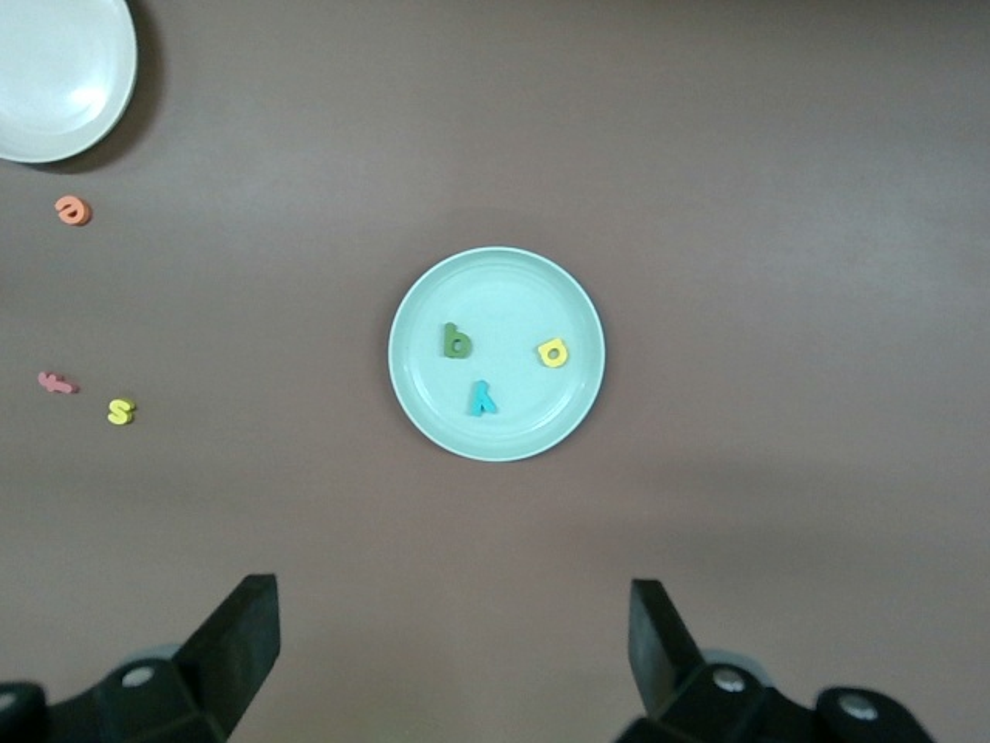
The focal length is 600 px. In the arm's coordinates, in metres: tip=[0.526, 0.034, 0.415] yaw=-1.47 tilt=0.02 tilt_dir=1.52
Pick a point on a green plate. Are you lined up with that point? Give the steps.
Green plate: pixel (426, 395)
Where the gripper would land: (491, 387)
Gap right in the image ≈ -0.062 m
Gap up in the image ≈ -0.006 m
Image right, in the arm's axes = (cos(yaw), sin(yaw)) = (cos(-1.47), sin(-1.47)) = (0.101, -0.995)
Image up, in the arm's axes = (-sin(yaw), cos(yaw)) = (0.995, 0.101)
Move = gap right × image right + gap up × image up = -0.062 × (0.101, -0.995) + (-0.006) × (0.995, 0.101) = (-0.012, 0.061) m
Target = tip + move = (0.526, 0.034) + (-0.012, 0.061) = (0.514, 0.095) m
Length of the move = √((-0.012)² + 0.061²) = 0.062 m
Lined up (within 0.02 m)? 0.062 ≥ 0.02, so no
